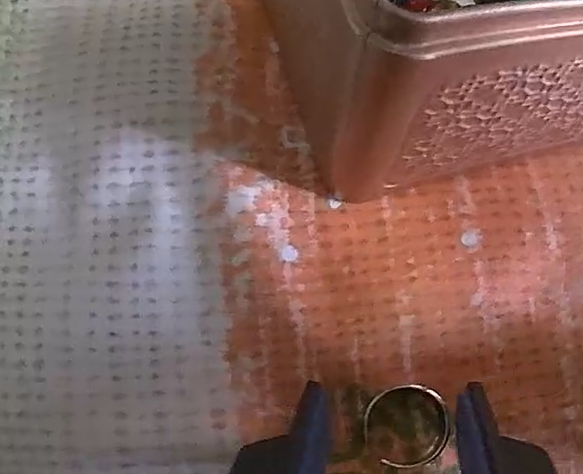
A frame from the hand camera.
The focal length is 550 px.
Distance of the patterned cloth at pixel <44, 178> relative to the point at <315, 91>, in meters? ~0.07 m.
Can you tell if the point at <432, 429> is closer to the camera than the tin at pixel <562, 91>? No.
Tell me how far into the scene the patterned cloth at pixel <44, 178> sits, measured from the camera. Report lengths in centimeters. ~13 cm.
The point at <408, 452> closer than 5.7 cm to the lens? No.
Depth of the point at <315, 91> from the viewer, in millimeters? ~112 mm.
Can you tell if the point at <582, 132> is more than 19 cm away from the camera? No.
